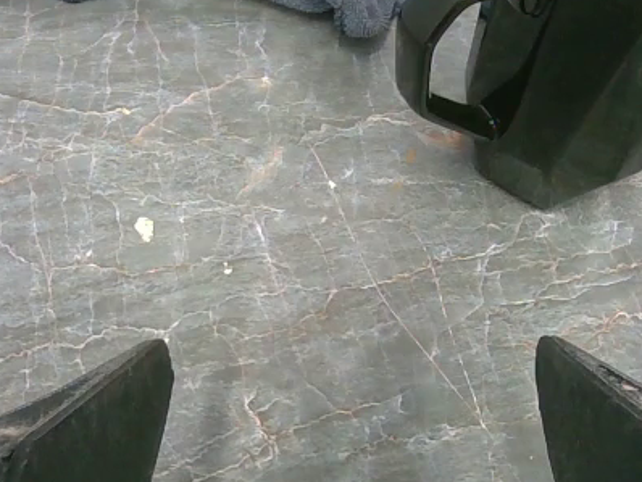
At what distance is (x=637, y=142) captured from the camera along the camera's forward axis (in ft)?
0.654

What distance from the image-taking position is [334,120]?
0.862 ft

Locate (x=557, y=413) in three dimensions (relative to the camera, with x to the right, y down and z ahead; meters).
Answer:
(0.050, 0.037, 0.129)

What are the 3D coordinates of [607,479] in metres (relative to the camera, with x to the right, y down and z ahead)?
(0.049, 0.041, 0.102)

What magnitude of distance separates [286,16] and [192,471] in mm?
203

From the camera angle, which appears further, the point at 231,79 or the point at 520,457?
the point at 231,79

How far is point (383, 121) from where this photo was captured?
0.264 metres

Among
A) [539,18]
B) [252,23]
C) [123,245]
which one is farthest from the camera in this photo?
[252,23]

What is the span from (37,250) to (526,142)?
175 millimetres

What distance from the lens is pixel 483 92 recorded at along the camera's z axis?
0.714 feet

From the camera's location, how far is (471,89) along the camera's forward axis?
0.224 m

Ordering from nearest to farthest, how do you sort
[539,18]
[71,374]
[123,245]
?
[539,18] < [71,374] < [123,245]

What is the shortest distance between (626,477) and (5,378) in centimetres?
18.2

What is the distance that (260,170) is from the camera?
0.814 ft

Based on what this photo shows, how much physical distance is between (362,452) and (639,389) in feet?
0.339

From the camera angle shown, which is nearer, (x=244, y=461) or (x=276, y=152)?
(x=244, y=461)

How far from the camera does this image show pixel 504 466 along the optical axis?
0.626ft

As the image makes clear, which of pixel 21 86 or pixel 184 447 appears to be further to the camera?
pixel 21 86

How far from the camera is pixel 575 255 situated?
0.765 ft

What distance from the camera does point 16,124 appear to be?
25.4cm

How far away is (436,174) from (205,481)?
0.142m

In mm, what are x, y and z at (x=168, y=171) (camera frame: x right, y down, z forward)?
(-58, -26, 246)

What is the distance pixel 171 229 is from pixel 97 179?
37 millimetres
